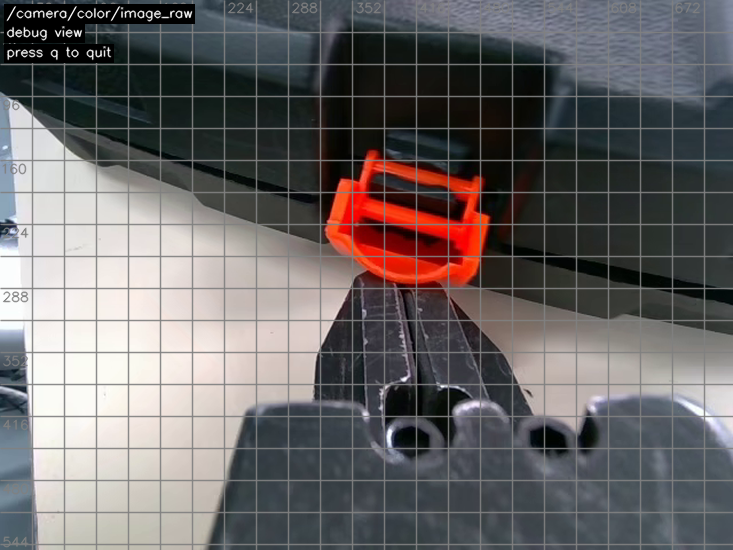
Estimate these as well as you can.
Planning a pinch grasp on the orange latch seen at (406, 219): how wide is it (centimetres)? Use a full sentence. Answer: To grasp the orange latch seen at (406, 219), the gripper must open about 2.7 cm.
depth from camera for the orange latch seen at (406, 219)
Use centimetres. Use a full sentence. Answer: The camera sees the orange latch seen at (406, 219) at a depth of 8.1 cm.
